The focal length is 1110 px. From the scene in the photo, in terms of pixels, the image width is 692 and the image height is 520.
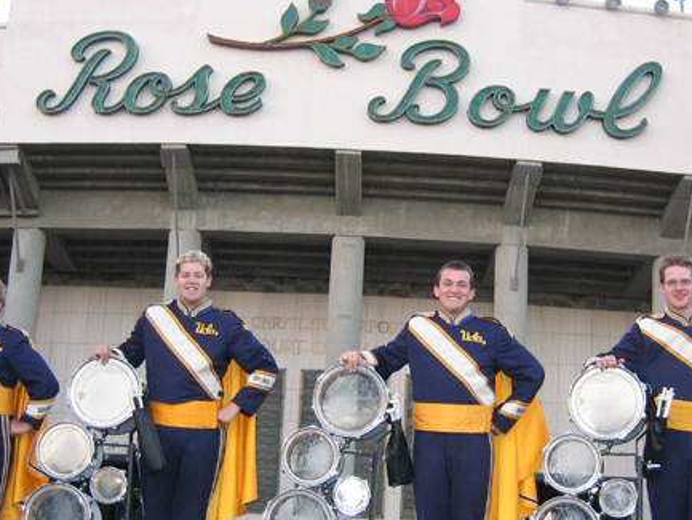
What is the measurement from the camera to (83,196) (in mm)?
27895

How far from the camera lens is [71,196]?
2788 centimetres

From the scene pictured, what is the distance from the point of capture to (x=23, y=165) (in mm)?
26952

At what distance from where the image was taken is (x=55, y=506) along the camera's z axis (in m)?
6.96

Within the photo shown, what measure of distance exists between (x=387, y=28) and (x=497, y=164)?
4197 mm

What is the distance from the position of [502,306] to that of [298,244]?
5.67m

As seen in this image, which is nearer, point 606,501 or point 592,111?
point 606,501

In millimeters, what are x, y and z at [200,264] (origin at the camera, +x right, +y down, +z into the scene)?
(-922, 32, 7147)

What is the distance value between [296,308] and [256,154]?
5298mm

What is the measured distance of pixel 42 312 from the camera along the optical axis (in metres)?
30.8

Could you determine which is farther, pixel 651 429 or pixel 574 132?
pixel 574 132

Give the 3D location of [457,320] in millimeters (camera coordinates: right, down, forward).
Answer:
(698, 379, 6889)

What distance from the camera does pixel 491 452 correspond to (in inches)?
263

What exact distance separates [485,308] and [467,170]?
18.3 feet

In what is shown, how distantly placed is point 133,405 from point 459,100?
20225mm

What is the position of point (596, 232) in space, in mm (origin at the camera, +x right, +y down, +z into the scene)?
(6215, -675, 27219)

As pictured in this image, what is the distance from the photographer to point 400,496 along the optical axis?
94.2ft

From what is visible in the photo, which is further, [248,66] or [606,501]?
[248,66]

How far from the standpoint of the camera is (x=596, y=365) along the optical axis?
21.3 ft

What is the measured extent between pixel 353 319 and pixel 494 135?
544cm

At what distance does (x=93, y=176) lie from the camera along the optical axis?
27589mm
